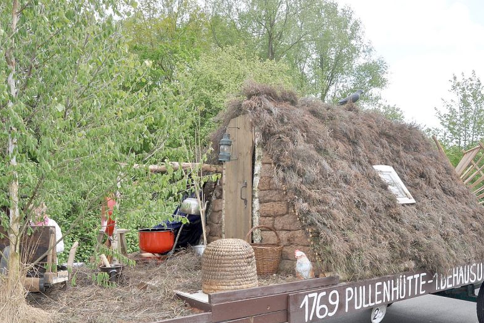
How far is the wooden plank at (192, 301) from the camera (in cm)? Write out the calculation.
Edges: (176, 296), (208, 295)
True size ≈ 25.2 cm
Size in pixels = sqrt((208 - 176)^2 + (296 - 295)^2) = 32 px
Focal length ≈ 440 px
Distance = focal length * true size / size in pixels = 440 * 25.2 / 32 = 346.5 cm
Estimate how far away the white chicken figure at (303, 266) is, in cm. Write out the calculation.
Edges: (299, 250), (301, 279)
True size ≈ 27.4 cm
Size in pixels = sqrt((301 - 299)^2 + (279 - 250)^2) = 29 px
Distance = focal length * true size / size in pixels = 440 * 27.4 / 29 = 415.7 cm
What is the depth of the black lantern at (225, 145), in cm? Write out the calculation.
Edges: (226, 132), (224, 162)
True size ≈ 36.6 cm
Size in pixels = sqrt((226 - 224)^2 + (162 - 132)^2) = 30 px
Distance = focal length * true size / size in pixels = 440 * 36.6 / 30 = 536.8 cm
